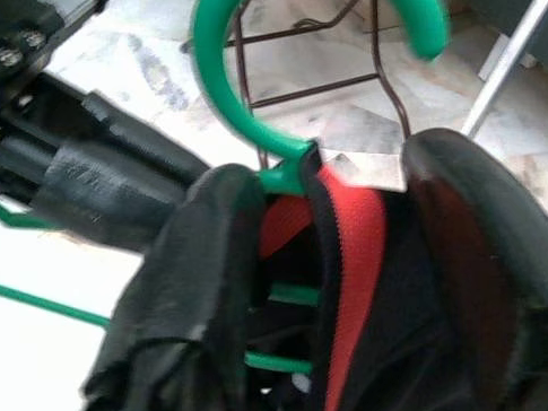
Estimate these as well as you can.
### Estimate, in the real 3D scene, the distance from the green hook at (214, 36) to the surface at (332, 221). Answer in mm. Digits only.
40

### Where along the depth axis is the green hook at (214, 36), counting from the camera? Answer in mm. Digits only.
80

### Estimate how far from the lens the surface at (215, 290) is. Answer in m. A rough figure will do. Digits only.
0.06

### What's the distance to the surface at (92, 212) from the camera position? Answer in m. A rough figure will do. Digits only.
0.12

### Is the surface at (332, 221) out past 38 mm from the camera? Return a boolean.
true

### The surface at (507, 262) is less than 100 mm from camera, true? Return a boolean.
true

